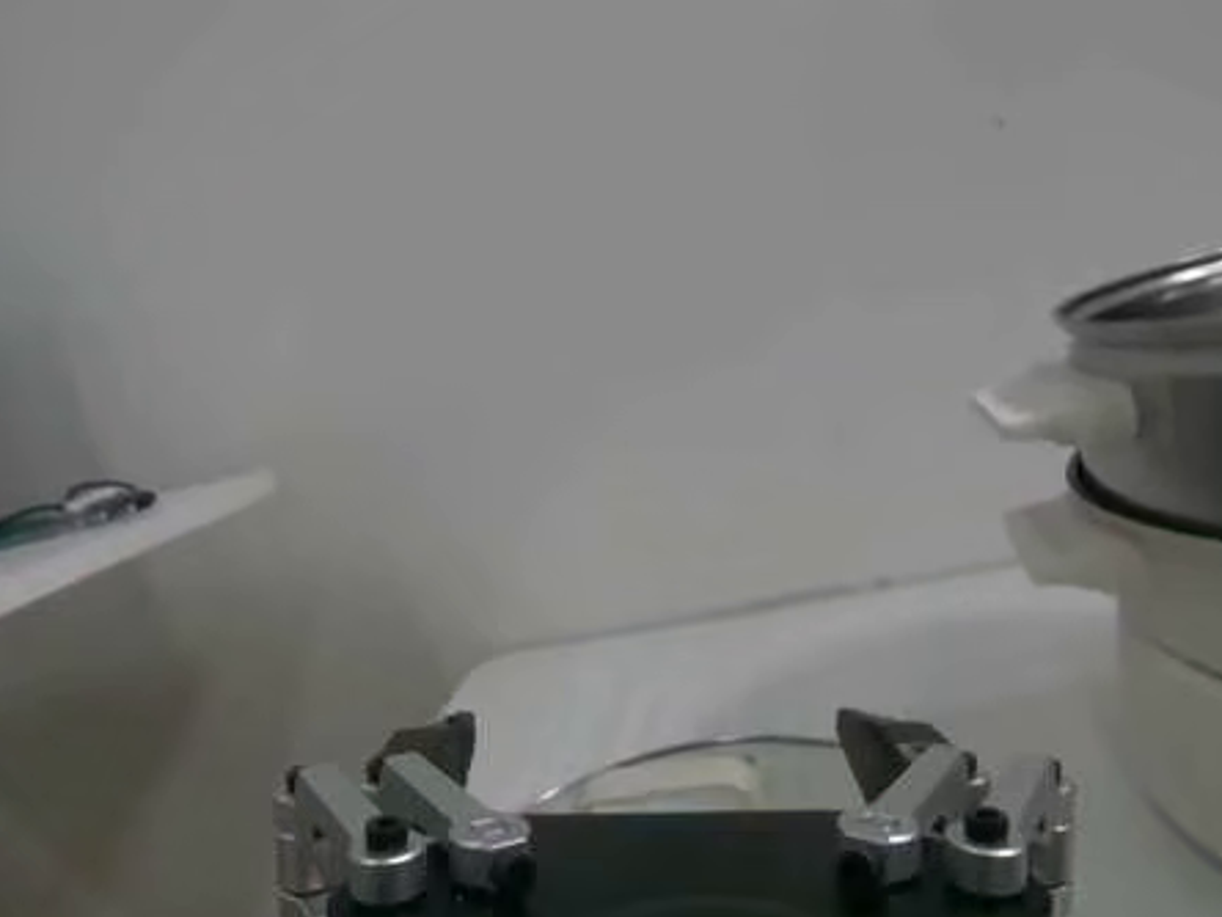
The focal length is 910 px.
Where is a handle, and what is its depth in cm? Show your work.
Position in the image: (1058, 406)
Opposite edges: (972, 403), (1132, 403)
Span in pixels = 1132 - 972 = 160 px
Physical span ≈ 6.4 cm
Distance = focal length * physical span / span in pixels = 910 * 6.4 / 160 = 36.4 cm
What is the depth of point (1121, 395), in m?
0.320
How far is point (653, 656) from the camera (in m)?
0.703
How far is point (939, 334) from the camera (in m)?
0.675
